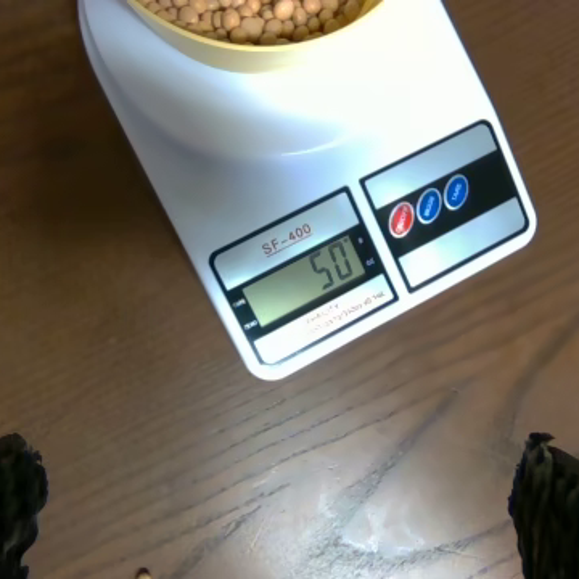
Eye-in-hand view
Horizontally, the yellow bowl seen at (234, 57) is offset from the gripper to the left.
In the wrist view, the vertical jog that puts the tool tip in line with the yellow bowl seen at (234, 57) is 65 millimeters up.
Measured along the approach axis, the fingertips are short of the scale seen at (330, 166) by 153 millimeters.
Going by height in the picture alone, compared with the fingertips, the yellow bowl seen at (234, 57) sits higher.
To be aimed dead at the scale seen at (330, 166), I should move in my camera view up.
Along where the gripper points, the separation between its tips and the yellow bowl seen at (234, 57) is 121 millimeters.
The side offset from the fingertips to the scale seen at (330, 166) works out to 19 millimeters right.
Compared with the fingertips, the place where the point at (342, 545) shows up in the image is lower.
